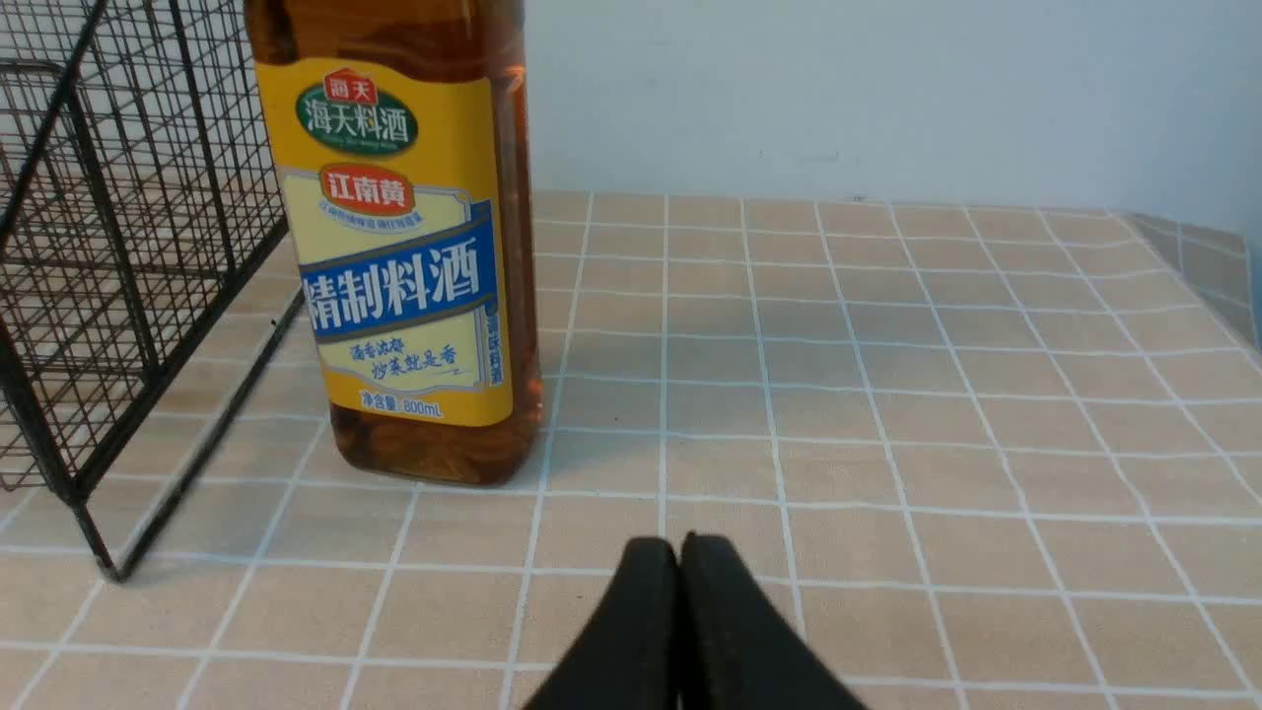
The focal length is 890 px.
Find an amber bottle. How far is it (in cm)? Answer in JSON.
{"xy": [394, 247], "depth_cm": 28.3}
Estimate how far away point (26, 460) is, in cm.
35.6
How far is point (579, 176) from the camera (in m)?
0.569
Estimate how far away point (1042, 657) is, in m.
0.298
